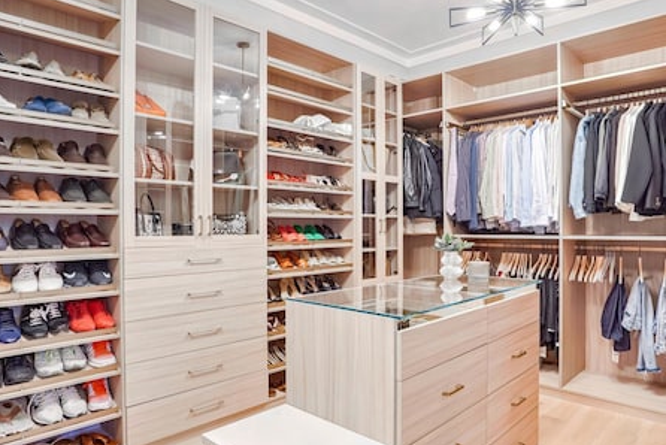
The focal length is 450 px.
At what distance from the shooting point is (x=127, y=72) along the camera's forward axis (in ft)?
7.41

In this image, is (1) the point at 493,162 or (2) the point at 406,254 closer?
(1) the point at 493,162

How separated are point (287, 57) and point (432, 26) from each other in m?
1.27

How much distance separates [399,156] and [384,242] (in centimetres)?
78

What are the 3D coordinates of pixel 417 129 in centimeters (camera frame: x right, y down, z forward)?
(83, -92, 438)

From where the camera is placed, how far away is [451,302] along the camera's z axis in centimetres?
165

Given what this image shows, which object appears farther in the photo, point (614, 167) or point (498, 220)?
point (498, 220)

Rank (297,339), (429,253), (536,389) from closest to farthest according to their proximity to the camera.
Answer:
1. (297,339)
2. (536,389)
3. (429,253)

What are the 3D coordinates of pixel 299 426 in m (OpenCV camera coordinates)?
(-0.11, 0.68, 1.50)

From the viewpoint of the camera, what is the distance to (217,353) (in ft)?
8.40

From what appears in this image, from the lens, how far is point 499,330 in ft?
6.14

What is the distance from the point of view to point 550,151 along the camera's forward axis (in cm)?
317

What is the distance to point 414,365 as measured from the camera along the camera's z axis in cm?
143

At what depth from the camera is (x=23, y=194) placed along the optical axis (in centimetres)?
204

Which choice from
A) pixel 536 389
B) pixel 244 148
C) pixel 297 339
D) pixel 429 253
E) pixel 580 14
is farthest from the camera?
pixel 429 253

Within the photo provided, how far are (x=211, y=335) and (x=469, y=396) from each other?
4.85 feet

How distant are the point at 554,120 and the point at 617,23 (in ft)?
2.68

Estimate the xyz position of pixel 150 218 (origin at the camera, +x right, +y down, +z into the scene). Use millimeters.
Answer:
(-970, -20, 2366)

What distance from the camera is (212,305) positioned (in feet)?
8.35

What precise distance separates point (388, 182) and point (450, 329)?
237 cm

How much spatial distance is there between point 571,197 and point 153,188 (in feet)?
8.77

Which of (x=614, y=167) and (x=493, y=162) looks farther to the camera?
(x=493, y=162)

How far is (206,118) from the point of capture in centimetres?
257
